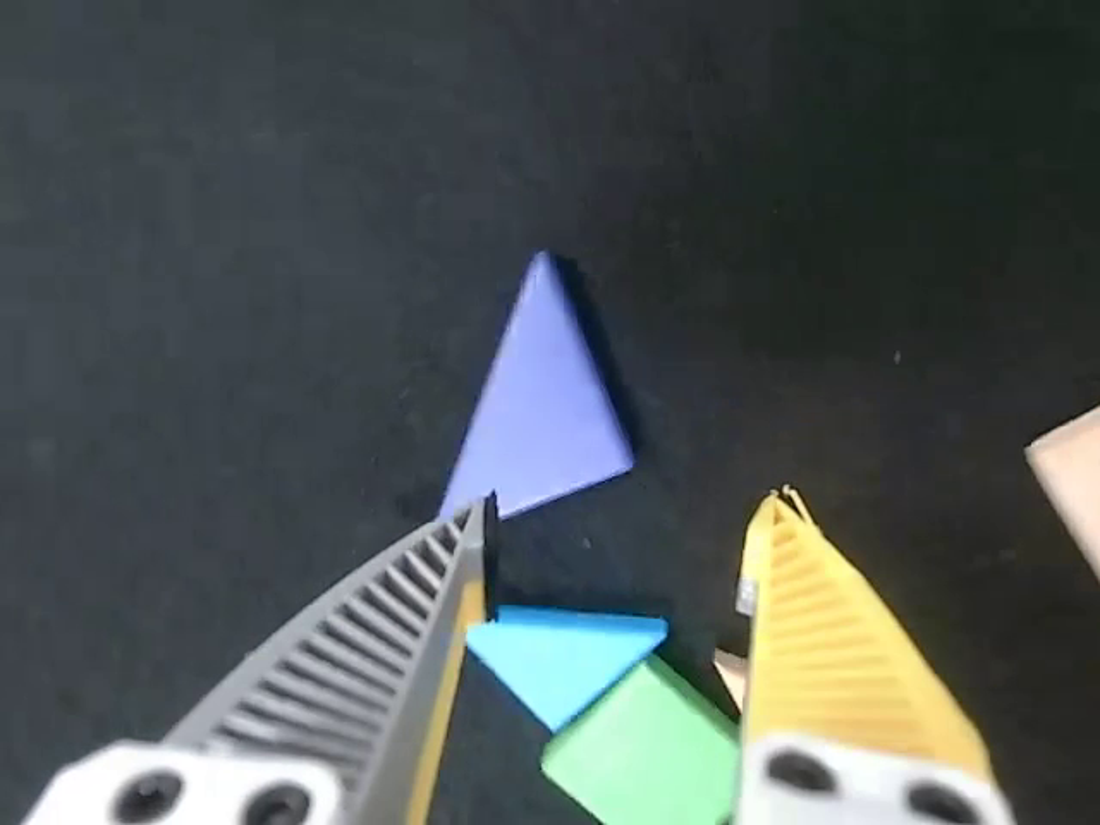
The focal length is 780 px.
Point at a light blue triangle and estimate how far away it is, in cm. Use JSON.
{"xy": [559, 657], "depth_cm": 16.0}
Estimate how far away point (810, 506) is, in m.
0.155
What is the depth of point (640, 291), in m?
0.155
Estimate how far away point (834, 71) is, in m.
0.144
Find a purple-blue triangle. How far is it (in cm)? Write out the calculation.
Position in the image: (547, 404)
Edge pixels: (486, 379), (638, 435)
Size in pixels = √((638 − 486)² + (435 − 379)²) = 162 px
Real size ≈ 3.3 cm
Distance = focal length × real size ÷ size in pixels = 780 × 3.3 ÷ 162 = 15.9 cm
